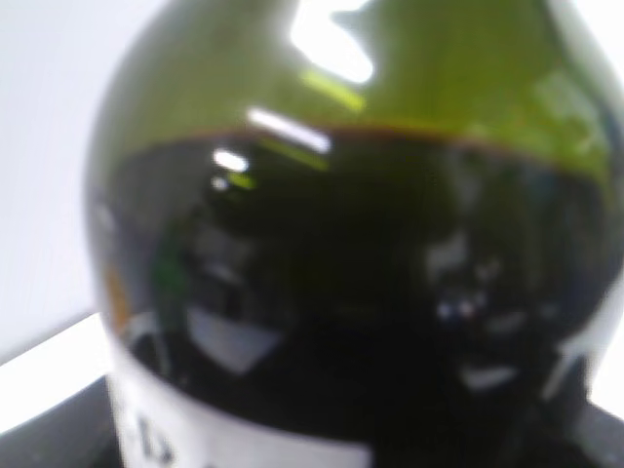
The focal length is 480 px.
Operator: Camera distance of the spot at (7, 361)?
(A) 93 mm (B) 317 mm (C) 583 mm (D) 172 mm
Robot: B
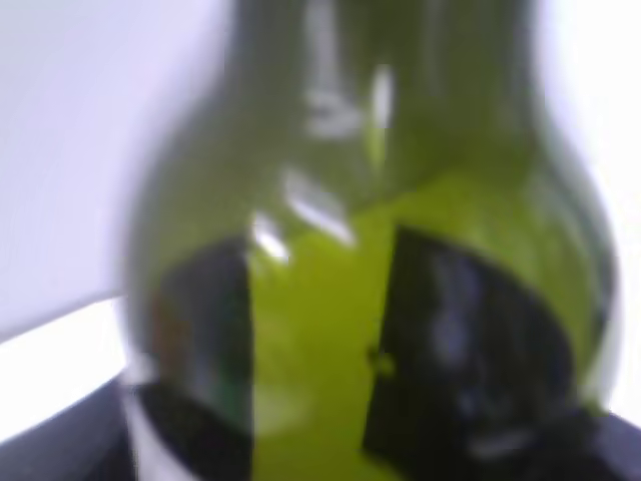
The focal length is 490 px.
Operator: Camera distance of the spot at (75, 221)?
(A) 475 mm (B) 280 mm
Robot: B
